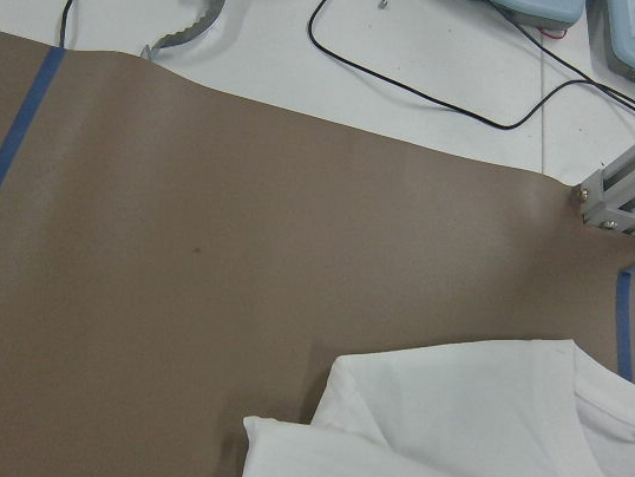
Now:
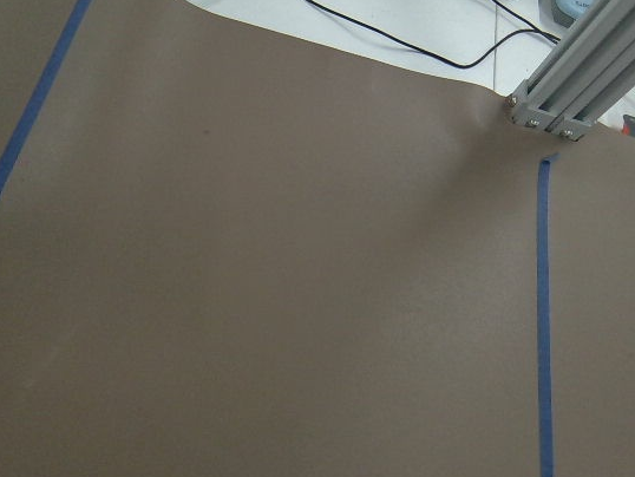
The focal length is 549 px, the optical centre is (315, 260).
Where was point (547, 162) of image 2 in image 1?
[627, 274]
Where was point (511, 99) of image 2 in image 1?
[581, 192]
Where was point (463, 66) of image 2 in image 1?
[506, 127]
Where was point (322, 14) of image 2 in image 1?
[341, 67]
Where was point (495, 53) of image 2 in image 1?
[542, 110]
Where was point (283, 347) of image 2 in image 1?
out of view
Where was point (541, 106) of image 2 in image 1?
[621, 207]
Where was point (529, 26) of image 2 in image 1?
[580, 76]
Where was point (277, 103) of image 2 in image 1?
[289, 206]
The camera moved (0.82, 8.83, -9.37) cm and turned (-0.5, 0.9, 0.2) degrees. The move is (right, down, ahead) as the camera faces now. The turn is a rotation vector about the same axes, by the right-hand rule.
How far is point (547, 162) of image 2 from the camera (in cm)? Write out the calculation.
In image 1: (627, 274)
Lens distortion: small
Without the rotation = (627, 274) rotated by (0.5, -0.9, -0.2) degrees = (616, 268)
Disparity in y = 268 - 162 = 106 px
Pixels from centre = 268 - 260 = 8 px
Depth = (focal length · move down - pixels from centre · move ahead) / disparity = (549 · 8.83 - 8 · (-9.37)) / 106 = (4847.67 - (-74.96)) / 106 = 4922.63 / 106 = 46.4 cm
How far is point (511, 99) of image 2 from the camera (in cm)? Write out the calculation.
In image 1: (581, 192)
Lens distortion: small
Without the rotation = (581, 192) rotated by (0.5, -0.9, -0.2) degrees = (570, 187)
Disparity in y = 187 - 99 = 88 px
Pixels from centre = 187 - 260 = -73 px
Depth = (focal length · move down - pixels from centre · move ahead) / disparity = (549 · 8.83 - (-73) · (-9.37)) / 88 = (4847.67 - 684.01) / 88 = 4163.66 / 88 = 47.3 cm
